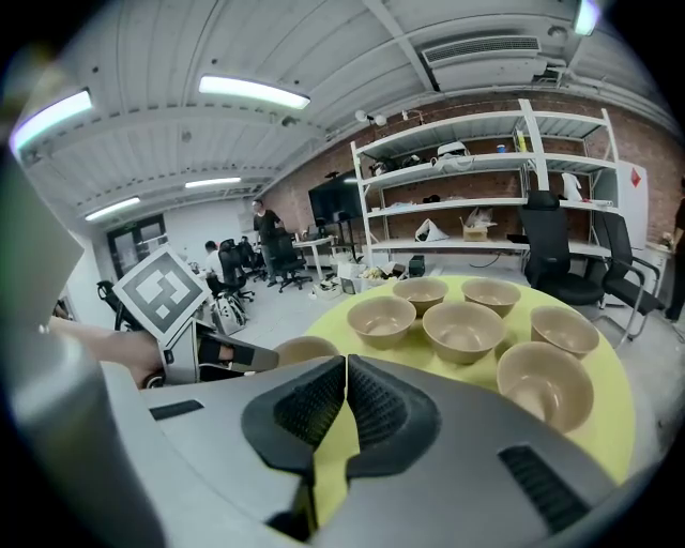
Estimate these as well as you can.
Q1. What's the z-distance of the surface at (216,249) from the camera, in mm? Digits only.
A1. 2547

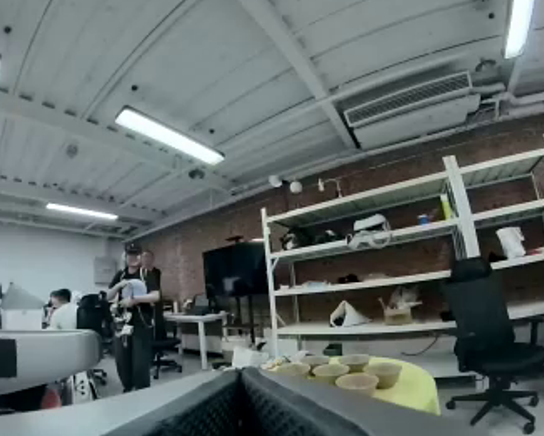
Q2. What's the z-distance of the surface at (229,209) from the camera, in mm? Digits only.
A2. 4305

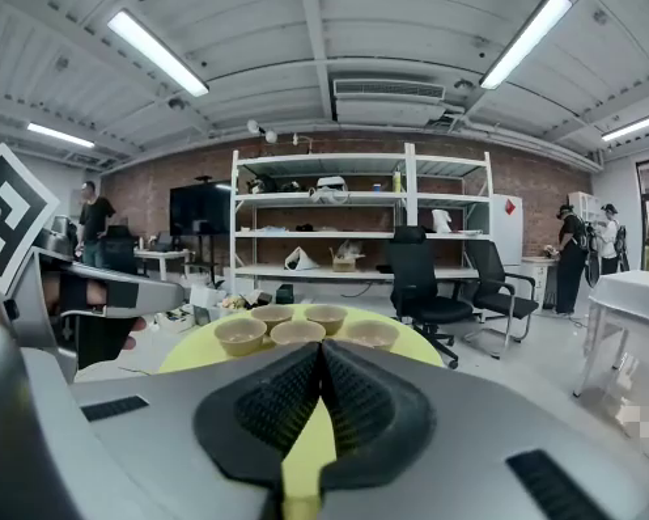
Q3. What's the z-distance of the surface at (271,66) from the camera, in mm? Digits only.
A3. 1600

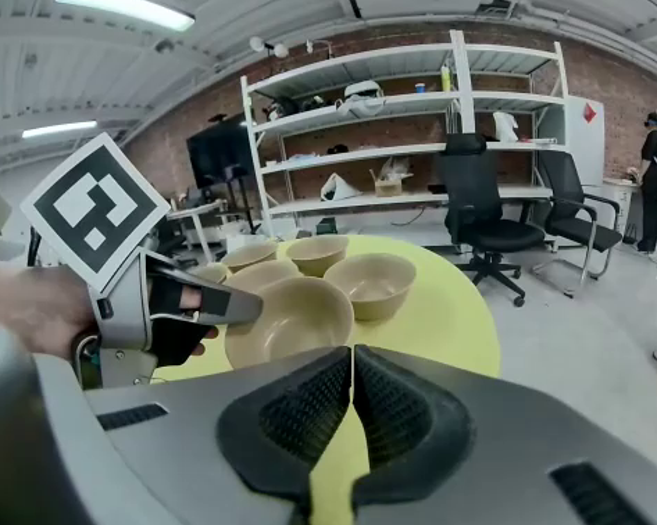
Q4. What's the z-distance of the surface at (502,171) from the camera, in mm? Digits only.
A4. 1814

